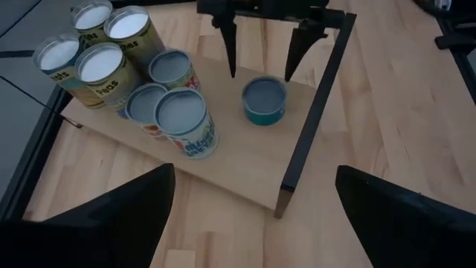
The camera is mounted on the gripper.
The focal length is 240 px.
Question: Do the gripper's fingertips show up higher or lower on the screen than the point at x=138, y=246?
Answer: Higher

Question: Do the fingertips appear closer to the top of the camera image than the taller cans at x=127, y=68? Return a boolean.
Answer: False

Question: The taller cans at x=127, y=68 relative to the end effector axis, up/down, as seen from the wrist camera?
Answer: Up by 3.2 centimeters

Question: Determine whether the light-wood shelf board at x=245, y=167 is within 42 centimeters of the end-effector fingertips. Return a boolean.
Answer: True

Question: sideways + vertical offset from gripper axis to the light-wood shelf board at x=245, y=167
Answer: Left by 0.3 centimeters; down by 9.6 centimeters

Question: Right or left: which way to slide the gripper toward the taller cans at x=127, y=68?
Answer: Left

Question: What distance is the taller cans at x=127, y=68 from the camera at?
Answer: 32.5 centimeters

